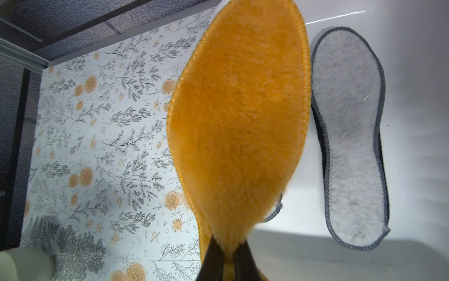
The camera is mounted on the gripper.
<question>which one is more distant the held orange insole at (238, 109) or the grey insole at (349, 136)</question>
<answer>grey insole</answer>
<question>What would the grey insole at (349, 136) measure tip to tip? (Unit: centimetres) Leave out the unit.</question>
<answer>26.0</answer>
